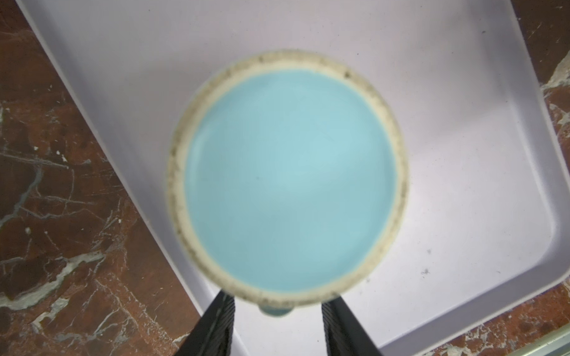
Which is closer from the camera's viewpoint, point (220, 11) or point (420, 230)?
point (220, 11)

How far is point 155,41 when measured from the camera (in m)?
0.140

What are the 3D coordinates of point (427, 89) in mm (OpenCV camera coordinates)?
(100, -59, 152)

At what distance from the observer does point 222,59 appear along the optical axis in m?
0.143

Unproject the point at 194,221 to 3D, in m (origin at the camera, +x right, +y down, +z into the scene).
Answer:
(-0.022, 0.010, 0.050)

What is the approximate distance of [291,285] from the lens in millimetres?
53

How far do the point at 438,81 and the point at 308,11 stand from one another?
0.102m

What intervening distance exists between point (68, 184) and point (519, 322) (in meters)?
0.368

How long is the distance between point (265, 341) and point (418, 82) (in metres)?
0.214

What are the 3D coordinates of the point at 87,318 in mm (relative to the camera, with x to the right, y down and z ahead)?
(-155, 103, 160)

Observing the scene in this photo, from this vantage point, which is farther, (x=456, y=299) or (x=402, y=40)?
(x=456, y=299)

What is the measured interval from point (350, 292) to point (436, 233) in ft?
0.255

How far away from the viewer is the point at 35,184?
0.148 m

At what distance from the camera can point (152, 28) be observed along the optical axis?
5.47 inches

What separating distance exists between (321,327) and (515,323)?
0.160m

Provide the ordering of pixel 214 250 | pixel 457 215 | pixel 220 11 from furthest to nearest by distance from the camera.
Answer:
1. pixel 457 215
2. pixel 220 11
3. pixel 214 250

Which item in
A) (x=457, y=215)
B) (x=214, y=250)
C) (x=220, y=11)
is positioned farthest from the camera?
(x=457, y=215)

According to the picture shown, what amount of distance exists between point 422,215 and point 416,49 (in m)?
0.111

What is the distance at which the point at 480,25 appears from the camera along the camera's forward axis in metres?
0.149

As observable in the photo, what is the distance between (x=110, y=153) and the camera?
0.134 m

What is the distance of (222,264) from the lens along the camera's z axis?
2.03 inches

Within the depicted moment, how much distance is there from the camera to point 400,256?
0.542ft

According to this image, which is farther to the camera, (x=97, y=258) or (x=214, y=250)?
(x=97, y=258)
